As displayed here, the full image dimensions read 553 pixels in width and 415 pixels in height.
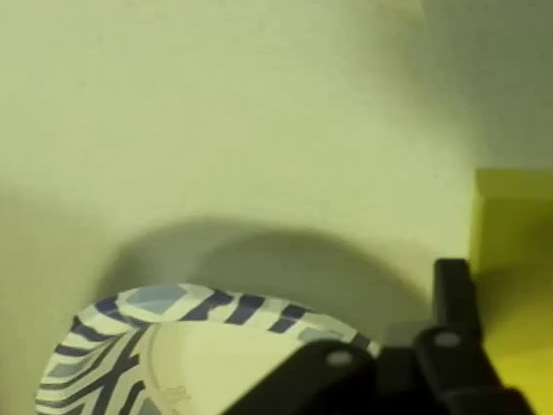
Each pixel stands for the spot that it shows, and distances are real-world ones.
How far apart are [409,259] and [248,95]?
0.07 meters

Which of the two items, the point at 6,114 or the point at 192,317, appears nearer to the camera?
the point at 192,317

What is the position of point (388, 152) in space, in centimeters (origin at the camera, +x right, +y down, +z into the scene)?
(3.4, -1.7, 21.7)

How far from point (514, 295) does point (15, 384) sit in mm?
247

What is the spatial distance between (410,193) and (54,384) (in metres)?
0.14

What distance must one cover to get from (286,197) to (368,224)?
28mm

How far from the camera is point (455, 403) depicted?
0.10 m

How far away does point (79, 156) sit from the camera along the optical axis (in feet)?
0.82

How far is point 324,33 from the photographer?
202 mm

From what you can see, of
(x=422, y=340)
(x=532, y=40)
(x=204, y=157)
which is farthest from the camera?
(x=204, y=157)

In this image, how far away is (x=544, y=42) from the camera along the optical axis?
0.18 metres

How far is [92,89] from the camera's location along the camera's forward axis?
9.20 inches

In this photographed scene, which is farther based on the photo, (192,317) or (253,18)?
(192,317)

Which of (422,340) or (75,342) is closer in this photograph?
(422,340)

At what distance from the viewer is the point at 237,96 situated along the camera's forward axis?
0.22 metres

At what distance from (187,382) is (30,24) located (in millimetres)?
145

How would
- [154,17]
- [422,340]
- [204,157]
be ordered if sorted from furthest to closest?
1. [204,157]
2. [154,17]
3. [422,340]

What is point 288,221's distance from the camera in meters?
0.24

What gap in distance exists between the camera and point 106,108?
0.774ft

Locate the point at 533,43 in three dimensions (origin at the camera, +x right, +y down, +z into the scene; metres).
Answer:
(0.068, -0.044, 0.186)

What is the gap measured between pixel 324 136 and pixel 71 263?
0.11 m

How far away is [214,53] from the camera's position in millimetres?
215

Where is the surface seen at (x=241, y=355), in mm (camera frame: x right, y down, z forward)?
(-13, 56, 279)
